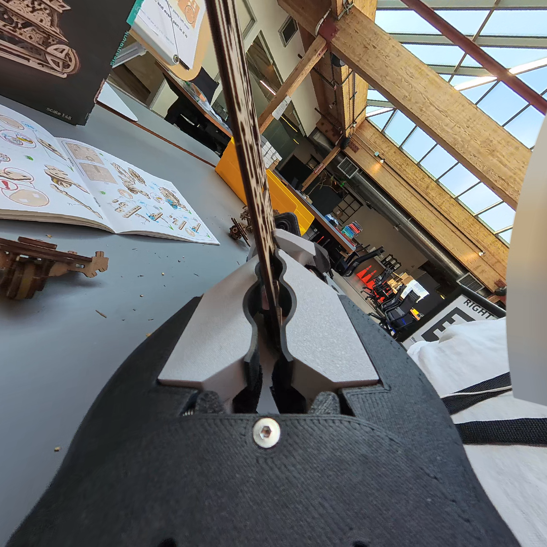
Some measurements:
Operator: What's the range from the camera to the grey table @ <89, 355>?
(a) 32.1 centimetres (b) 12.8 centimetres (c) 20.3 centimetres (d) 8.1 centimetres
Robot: (b)
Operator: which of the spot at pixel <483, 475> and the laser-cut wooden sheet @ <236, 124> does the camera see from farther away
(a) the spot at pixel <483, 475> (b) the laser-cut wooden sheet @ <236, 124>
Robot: (a)
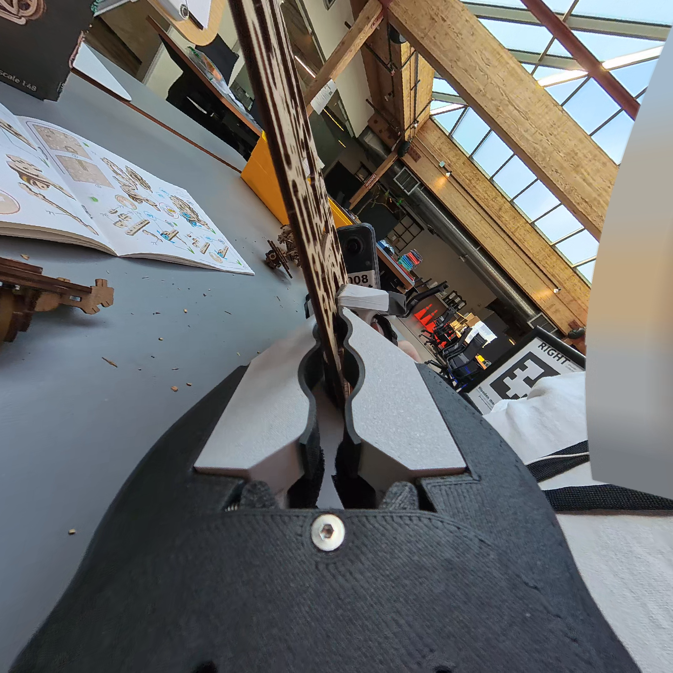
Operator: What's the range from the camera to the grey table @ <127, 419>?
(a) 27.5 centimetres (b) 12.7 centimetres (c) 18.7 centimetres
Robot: (b)
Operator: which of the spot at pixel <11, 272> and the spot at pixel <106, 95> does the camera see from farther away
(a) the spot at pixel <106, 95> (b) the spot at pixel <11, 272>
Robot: (a)
